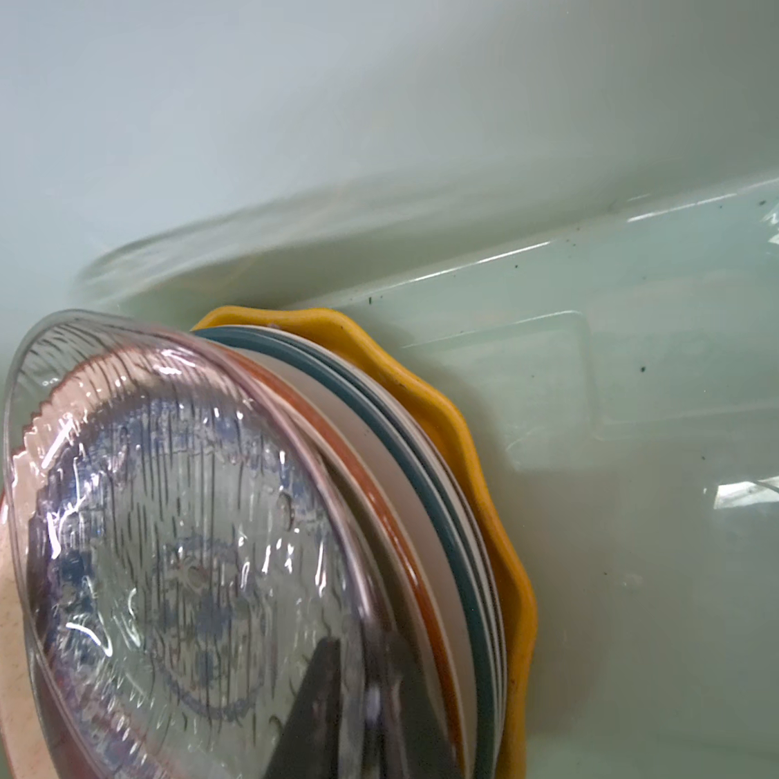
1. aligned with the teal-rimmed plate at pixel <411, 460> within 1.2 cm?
no
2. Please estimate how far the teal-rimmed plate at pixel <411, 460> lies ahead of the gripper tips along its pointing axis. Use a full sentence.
Depth-wise, along the approach, the teal-rimmed plate at pixel <411, 460> lies in front of the fingers by 3.1 cm.
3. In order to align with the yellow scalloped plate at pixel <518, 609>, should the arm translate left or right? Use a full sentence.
To reach the yellow scalloped plate at pixel <518, 609>, the hand has to go right.
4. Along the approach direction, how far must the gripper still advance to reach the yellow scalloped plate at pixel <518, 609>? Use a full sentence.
Measured along the approach axis, the fingertips are short of the yellow scalloped plate at pixel <518, 609> by 2.7 cm.
